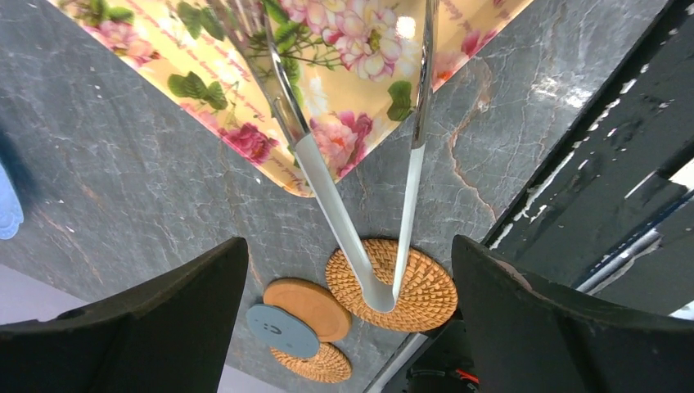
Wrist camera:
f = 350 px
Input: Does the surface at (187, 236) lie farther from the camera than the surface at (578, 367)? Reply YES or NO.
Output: YES
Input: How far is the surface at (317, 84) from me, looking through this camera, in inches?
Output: Approximately 7.7 inches.
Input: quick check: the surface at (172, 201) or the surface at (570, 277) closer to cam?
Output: The surface at (570, 277) is closest.
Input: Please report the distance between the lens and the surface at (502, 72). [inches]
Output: Roughly 6.6 inches.
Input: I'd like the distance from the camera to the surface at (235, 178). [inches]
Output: I'd estimate 10.5 inches.
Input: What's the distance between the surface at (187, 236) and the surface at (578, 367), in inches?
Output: 13.2 inches or so.
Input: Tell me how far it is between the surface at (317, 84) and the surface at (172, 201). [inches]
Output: I get 7.5 inches.
